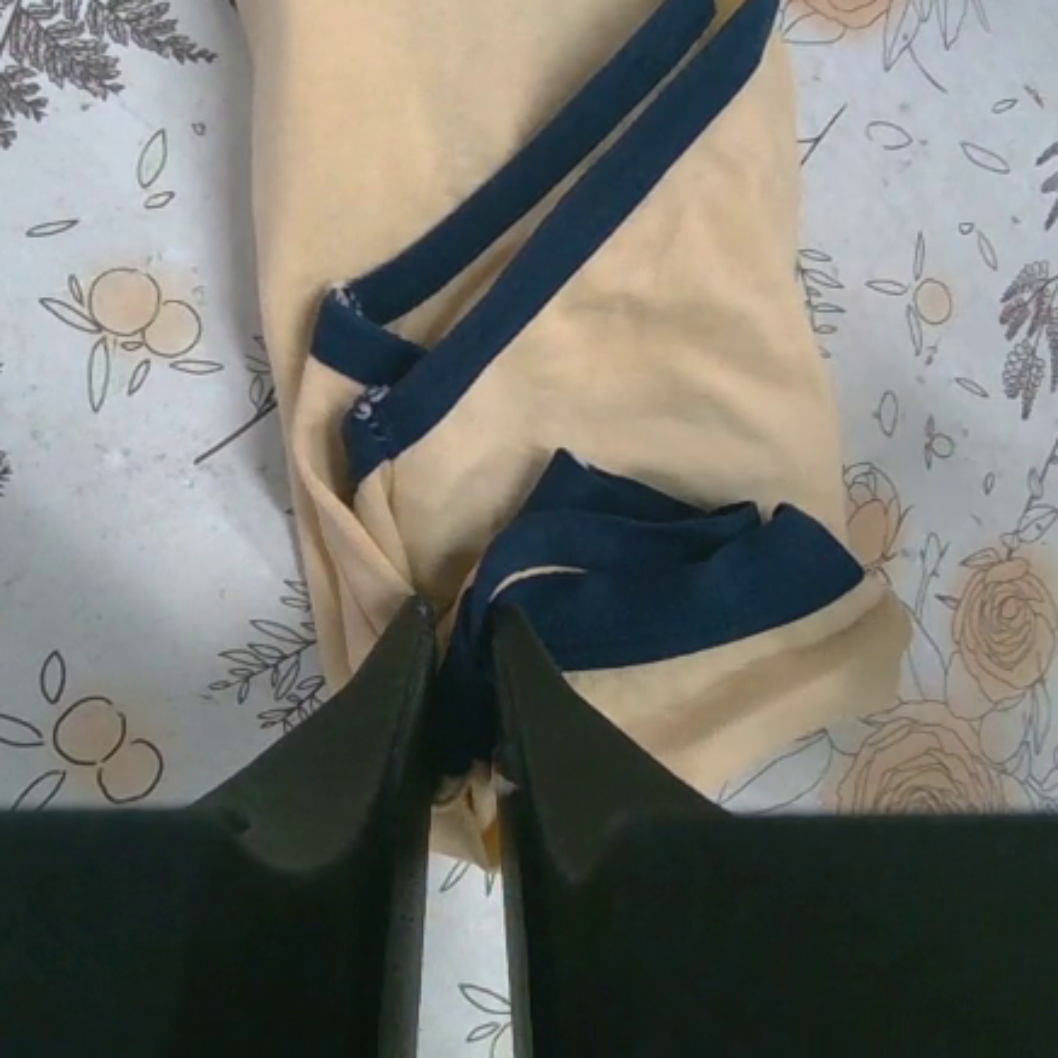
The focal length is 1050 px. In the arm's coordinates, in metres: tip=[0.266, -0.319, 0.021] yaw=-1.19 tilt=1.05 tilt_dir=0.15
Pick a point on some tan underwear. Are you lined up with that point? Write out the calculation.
Tan underwear: pixel (541, 214)
Spot straight below the gripper: (466, 619)
Gap right in the image: about 0.009 m
Gap up in the image: about 0.059 m
Image right, in the arm's axes = (cos(yaw), sin(yaw)) = (cos(-1.19), sin(-1.19)) = (0.372, -0.928)
Image up, in the arm's axes = (-sin(yaw), cos(yaw)) = (0.928, 0.372)
Move = gap right * image right + gap up * image up = 0.009 * (0.372, -0.928) + 0.059 * (0.928, 0.372) = (0.058, 0.014) m
Goal = tip + move = (0.266, -0.319) + (0.058, 0.014) = (0.324, -0.305) m
Distance to move = sqrt(0.058^2 + 0.014^2) = 0.060 m
Lined up (within 0.02 m)? 0.060 >= 0.02, so no
